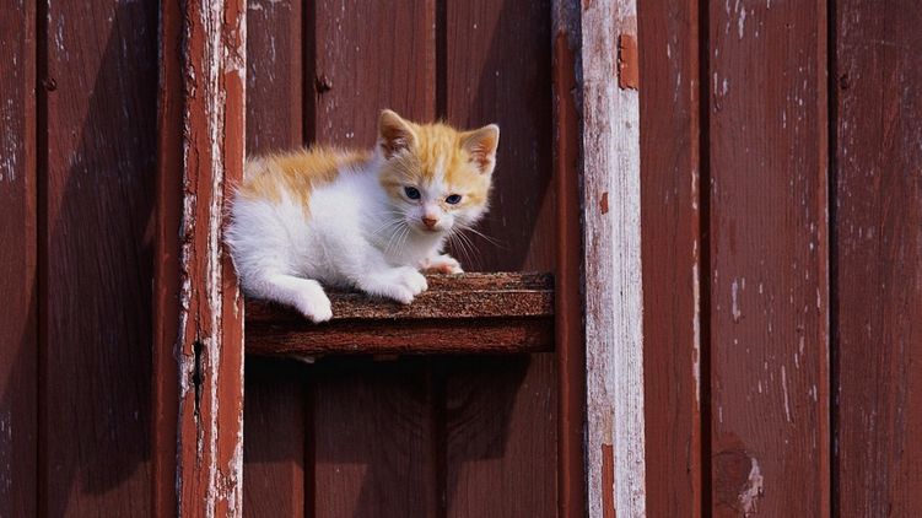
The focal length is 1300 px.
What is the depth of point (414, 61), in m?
1.13
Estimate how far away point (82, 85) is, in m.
1.10
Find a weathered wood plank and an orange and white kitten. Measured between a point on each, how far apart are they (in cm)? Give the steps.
Weathered wood plank: at (419, 322), depth ≈ 101.3 cm
Orange and white kitten: at (359, 214), depth ≈ 109.5 cm
Difference across the image ≈ 10.2 cm
Depth difference = 109.5 − 101.3 = 8.2 cm
Total distance = √(difference across the image² + depth difference²) = √(10.2² + 8.2²) = 13.1 cm
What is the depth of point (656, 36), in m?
1.14
